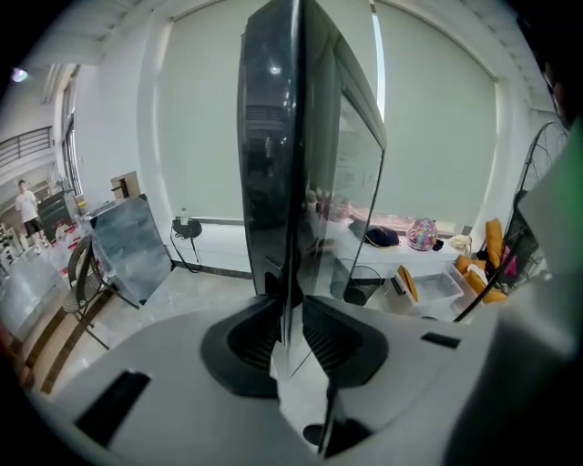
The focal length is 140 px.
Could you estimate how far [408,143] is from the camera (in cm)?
70.3

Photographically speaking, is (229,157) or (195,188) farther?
(195,188)

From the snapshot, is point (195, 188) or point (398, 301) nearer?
point (398, 301)

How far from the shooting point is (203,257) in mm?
1050

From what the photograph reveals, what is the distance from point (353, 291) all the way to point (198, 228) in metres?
1.376

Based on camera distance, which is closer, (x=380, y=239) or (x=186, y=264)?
(x=380, y=239)

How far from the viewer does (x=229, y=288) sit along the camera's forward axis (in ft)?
3.410

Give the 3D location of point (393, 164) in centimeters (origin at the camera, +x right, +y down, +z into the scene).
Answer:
(71.8, -47.0, 79.3)

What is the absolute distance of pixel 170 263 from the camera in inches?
43.57

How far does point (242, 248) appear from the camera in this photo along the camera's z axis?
97.0 cm

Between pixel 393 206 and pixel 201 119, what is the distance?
158.6 cm

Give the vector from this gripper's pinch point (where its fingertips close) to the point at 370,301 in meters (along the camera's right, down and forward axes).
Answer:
(0.612, 0.518, 0.821)

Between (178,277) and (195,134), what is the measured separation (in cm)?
125.8

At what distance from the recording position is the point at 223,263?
3.485 feet

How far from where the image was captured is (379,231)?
934 mm

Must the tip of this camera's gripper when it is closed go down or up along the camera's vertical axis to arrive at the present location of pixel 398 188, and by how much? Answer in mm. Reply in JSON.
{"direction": "up", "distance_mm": 368}

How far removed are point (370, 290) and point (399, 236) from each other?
579 millimetres

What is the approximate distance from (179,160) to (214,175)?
356 mm

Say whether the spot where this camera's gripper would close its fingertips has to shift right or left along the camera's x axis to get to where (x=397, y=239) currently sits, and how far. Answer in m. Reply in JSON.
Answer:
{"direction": "right", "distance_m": 0.850}

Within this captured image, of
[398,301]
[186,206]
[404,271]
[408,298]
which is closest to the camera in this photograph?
[408,298]

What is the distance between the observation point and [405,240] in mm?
1001

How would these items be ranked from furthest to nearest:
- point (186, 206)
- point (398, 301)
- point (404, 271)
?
point (186, 206), point (404, 271), point (398, 301)

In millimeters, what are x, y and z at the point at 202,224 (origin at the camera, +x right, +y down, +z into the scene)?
(-853, -55, 1172)

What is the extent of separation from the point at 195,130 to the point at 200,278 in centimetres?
123.0

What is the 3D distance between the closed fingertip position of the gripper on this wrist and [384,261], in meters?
1.097

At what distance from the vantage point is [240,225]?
1144 mm

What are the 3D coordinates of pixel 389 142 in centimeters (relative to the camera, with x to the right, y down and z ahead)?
(66.4, -60.0, 72.6)
